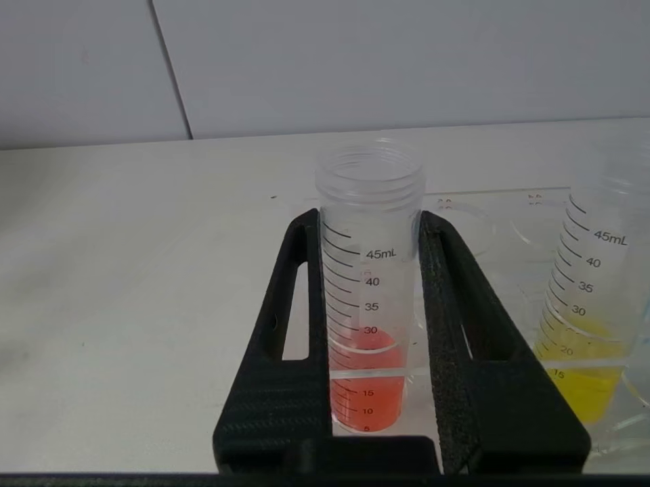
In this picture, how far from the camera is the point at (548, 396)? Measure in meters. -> 0.069 m
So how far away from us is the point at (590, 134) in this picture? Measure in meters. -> 0.336 m
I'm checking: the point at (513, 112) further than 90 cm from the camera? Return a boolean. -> false
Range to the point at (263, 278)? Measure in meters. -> 0.252 m
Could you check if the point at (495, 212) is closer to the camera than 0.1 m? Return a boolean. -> false
